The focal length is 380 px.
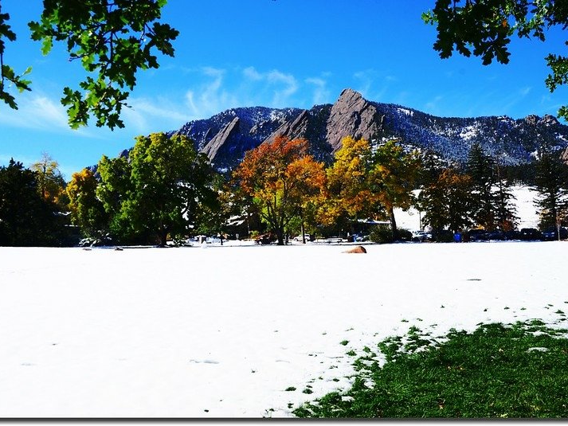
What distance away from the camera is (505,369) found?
5.04 meters

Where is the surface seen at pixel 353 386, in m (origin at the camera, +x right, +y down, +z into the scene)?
(0.82, 2.07, 4.61)

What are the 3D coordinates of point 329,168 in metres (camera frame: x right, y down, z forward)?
(4.44, -4.39, 37.90)

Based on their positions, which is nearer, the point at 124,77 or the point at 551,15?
the point at 124,77

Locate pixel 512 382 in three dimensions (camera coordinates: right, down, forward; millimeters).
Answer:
(2655, 1971, 4539)

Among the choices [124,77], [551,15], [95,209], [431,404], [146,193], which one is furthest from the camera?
[95,209]

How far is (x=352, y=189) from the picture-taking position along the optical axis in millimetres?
35977

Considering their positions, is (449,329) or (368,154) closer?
(449,329)

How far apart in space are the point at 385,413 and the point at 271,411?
44.9 inches

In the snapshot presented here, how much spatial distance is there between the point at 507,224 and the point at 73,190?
55225 millimetres

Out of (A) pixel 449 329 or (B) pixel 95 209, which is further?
(B) pixel 95 209

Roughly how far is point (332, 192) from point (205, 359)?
3322 cm

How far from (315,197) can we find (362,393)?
32859 mm

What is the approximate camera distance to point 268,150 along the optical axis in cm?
3666

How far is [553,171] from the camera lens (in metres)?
46.1

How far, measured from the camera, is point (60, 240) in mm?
41020

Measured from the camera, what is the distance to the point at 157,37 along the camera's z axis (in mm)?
2957

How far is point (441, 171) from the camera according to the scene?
163 feet

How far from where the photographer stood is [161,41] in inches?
117

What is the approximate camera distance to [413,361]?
546 centimetres

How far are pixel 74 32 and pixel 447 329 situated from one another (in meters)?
7.19

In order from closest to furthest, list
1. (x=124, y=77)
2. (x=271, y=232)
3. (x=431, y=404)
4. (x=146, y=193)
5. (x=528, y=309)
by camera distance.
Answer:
(x=124, y=77)
(x=431, y=404)
(x=528, y=309)
(x=146, y=193)
(x=271, y=232)

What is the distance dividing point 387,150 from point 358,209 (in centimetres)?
624
